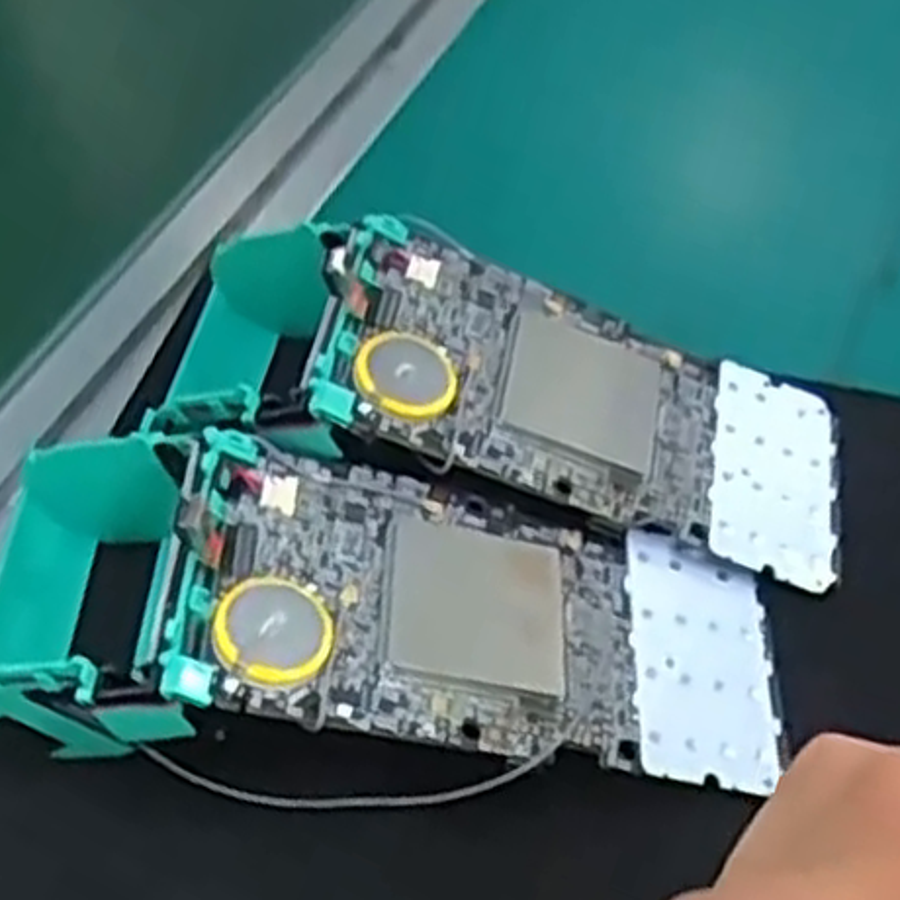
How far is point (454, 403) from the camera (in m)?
0.309
